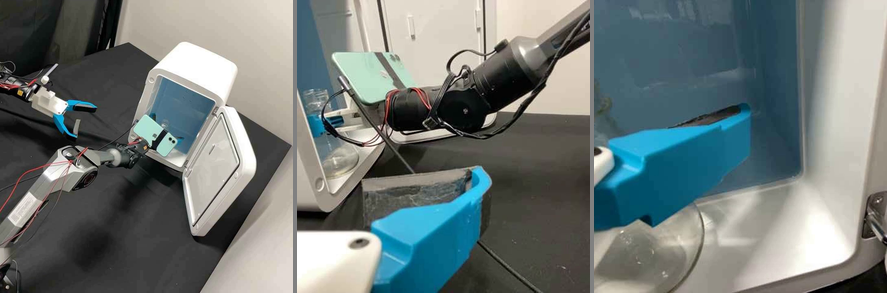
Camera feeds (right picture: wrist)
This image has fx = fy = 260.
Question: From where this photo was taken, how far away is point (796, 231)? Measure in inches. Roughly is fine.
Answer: 7 in

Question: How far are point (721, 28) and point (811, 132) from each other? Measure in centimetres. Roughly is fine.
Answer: 15 cm

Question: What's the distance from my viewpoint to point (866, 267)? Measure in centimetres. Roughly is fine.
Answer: 17 cm

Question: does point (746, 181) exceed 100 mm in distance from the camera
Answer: Yep

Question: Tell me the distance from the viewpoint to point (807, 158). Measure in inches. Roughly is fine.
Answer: 8 in

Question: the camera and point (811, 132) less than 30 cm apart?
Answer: Yep

